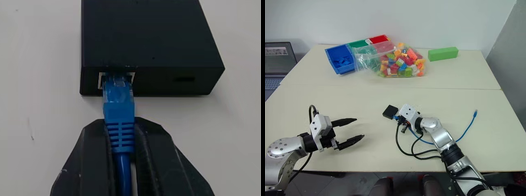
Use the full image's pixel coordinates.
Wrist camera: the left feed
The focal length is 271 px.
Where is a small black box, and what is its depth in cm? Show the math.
Position in the image: (148, 44)
Opposite edges: (80, 45), (216, 45)
Apparent size = 216 - 80 = 136 px
Real size ≈ 5.4 cm
Depth = focal length * real size / apparent size = 271 * 5.4 / 136 = 10.8 cm
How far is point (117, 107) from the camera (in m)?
0.09
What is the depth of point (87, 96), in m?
0.11
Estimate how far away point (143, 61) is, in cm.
10.1
